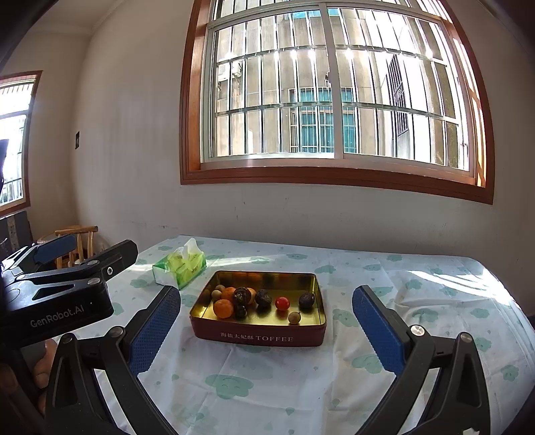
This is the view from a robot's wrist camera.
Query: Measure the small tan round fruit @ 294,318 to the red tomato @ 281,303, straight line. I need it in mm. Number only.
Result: 51
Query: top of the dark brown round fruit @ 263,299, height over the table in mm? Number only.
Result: 32
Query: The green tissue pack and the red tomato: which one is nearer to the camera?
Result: red tomato
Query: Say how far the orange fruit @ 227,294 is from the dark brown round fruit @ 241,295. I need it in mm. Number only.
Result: 42
